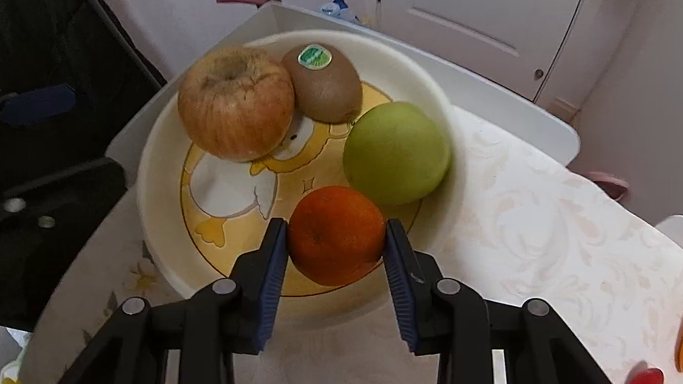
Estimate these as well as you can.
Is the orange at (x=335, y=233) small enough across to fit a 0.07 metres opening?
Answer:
Yes
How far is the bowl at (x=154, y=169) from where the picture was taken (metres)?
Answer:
0.179 metres.
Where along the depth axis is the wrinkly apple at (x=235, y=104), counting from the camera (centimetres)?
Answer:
About 15.0 centimetres.
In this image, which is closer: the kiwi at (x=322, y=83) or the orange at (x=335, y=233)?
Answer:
That would be the orange.
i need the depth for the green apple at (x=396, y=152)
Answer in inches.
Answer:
Close to 5.6 inches.
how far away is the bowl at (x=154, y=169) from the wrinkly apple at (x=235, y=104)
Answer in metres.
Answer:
Approximately 0.082 metres.
